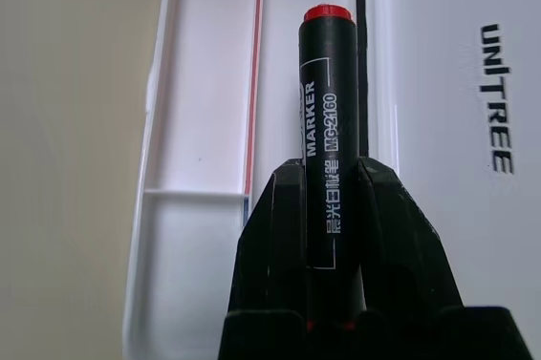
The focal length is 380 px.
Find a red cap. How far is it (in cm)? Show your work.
Pixel: (321, 10)
Edge pixels: (306, 13), (349, 12)
Size in the image = sqrt((349 - 306)^2 + (13 - 12)^2) = 43 px
Actual size: about 1.2 cm
Depth = focal length * actual size / size in the image = 380 * 1.2 / 43 = 10.6 cm
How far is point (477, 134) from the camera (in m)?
0.129
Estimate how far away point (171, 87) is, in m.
0.146
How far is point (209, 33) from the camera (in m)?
0.154
